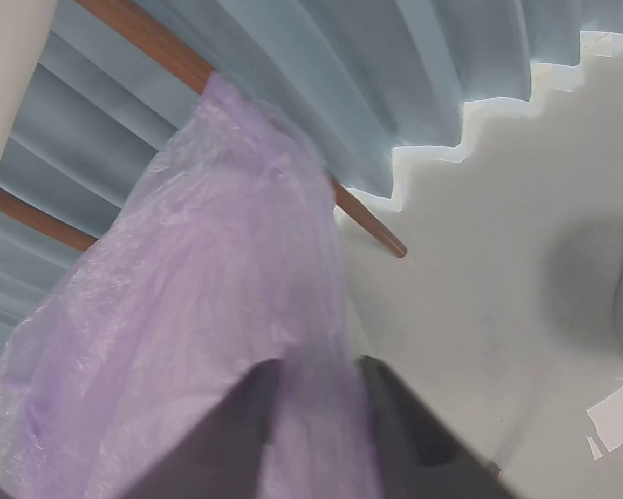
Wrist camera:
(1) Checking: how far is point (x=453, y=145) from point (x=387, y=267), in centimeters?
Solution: roughly 28.9 centimeters
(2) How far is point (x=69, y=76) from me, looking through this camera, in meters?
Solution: Close to 0.254 meters.
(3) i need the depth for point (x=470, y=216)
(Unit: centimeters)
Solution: Looks like 48.7 centimeters.
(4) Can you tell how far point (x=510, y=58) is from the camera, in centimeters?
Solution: It's 37.5 centimeters away.
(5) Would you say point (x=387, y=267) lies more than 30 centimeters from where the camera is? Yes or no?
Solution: yes
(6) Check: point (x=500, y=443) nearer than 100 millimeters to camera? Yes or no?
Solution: no
